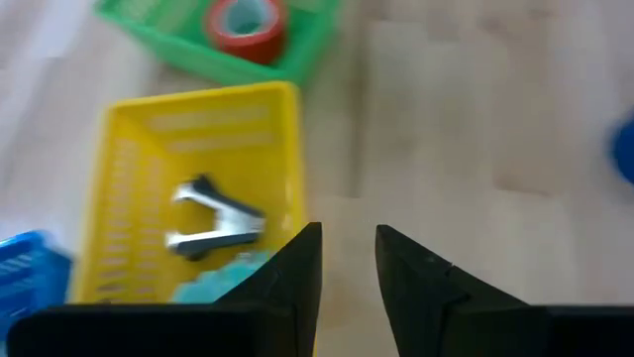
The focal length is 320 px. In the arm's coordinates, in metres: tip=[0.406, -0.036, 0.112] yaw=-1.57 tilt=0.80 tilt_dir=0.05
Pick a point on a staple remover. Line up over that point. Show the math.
Staple remover: at (230, 221)
Where the gripper would land: (346, 282)
Error right in the image ≈ -0.070 m
Error up in the image ≈ 0.033 m
Image right, in the arm's axes = (cos(yaw), sin(yaw)) = (cos(-1.57), sin(-1.57)) = (0.001, -1.000)
Image up, in the arm's axes = (-sin(yaw), cos(yaw)) = (1.000, 0.001)
Move = error right * image right + error up * image up = -0.070 * (0.001, -1.000) + 0.033 * (1.000, 0.001) = (0.033, 0.070) m
Target = tip + move = (0.406, -0.036) + (0.033, 0.070) = (0.439, 0.034) m
Distance to move = sqrt(0.033^2 + 0.070^2) = 0.077 m
Lined up before the move (within 0.02 m)? 0.077 >= 0.02, so no
